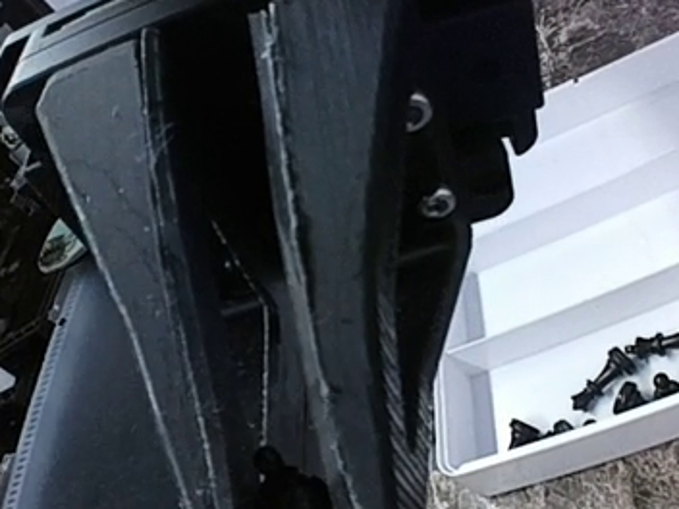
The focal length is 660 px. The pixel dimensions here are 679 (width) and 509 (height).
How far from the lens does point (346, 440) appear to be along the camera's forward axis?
72 mm

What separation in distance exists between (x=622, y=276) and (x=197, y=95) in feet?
1.115

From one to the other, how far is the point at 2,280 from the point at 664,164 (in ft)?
11.520

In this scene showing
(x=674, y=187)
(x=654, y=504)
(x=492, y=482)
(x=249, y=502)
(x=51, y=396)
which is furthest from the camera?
(x=51, y=396)

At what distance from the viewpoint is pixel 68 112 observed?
9.0 centimetres

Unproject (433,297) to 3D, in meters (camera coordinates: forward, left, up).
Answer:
(0.116, -0.016, -0.008)

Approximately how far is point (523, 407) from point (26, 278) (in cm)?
316.0

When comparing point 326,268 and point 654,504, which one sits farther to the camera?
point 654,504

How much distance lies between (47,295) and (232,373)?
0.940m

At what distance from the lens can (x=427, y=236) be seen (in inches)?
4.70

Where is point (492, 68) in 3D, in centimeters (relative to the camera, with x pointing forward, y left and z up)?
(11.8, -2.8, 3.5)

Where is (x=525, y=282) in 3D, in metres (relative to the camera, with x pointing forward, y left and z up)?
(0.420, -0.121, -0.018)

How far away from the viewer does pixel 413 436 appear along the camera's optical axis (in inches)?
3.28

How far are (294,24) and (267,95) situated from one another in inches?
0.42

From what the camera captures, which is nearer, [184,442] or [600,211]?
[184,442]

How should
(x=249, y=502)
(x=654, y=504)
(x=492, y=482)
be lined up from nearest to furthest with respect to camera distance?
(x=249, y=502)
(x=654, y=504)
(x=492, y=482)

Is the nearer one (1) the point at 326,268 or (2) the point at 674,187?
(1) the point at 326,268

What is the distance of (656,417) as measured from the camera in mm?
280

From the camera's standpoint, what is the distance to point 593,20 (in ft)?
1.794

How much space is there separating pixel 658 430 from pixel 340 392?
0.903 ft

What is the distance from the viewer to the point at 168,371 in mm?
76

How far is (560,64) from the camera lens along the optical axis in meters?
0.534

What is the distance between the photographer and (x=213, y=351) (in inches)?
3.04
